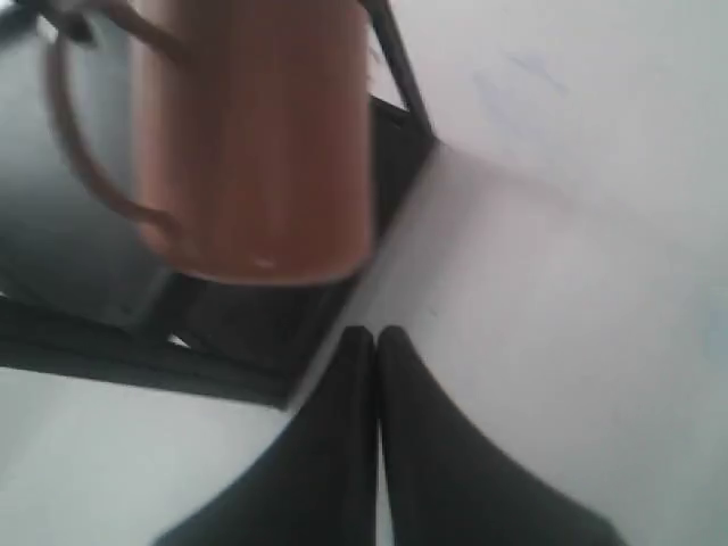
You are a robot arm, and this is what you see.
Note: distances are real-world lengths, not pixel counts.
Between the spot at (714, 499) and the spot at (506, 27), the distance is 36.9 cm.
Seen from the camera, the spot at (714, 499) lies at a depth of 31.1 cm.
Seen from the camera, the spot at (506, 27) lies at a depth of 47.3 cm.
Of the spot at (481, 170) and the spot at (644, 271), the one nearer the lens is the spot at (644, 271).
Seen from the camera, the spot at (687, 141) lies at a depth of 39.3 cm.
